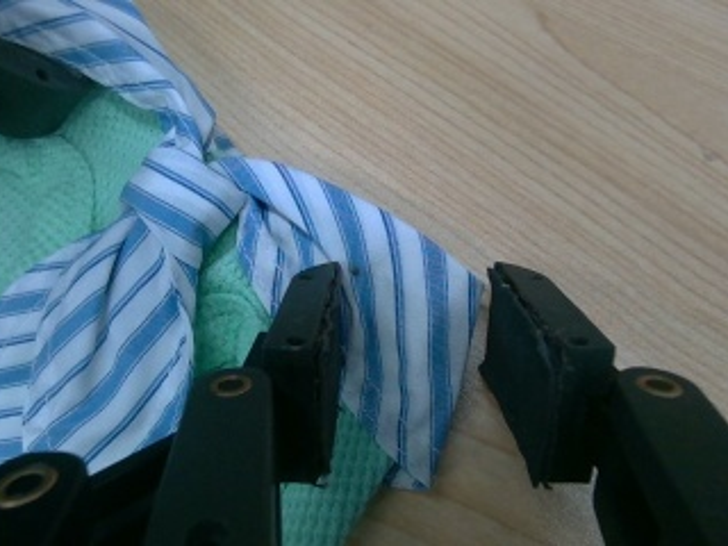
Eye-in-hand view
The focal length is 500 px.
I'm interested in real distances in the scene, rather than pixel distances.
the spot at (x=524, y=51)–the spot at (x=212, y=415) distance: 11.9 centimeters
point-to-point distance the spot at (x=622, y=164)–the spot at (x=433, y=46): 5.8 centimeters
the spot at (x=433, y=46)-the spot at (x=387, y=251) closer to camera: the spot at (x=387, y=251)
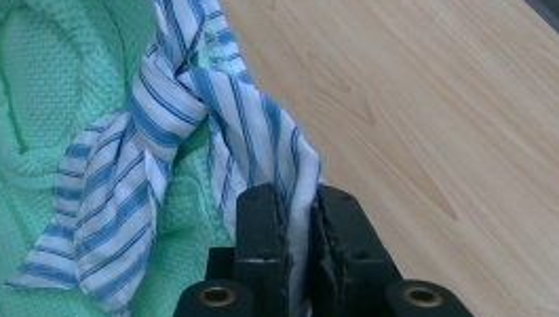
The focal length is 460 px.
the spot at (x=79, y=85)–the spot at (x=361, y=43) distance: 21.1 centimeters
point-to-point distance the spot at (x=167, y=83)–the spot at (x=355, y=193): 17.4 centimeters
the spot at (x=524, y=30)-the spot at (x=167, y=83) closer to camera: the spot at (x=167, y=83)
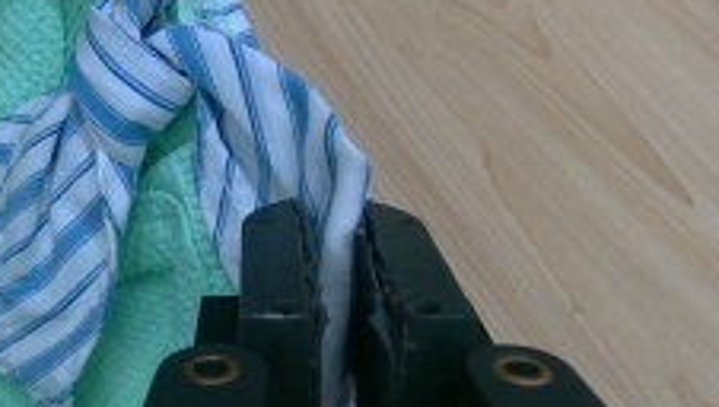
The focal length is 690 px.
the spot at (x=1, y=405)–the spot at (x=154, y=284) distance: 7.6 centimeters
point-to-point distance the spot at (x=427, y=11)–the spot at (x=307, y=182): 18.7 centimeters
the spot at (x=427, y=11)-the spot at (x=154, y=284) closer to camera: the spot at (x=154, y=284)
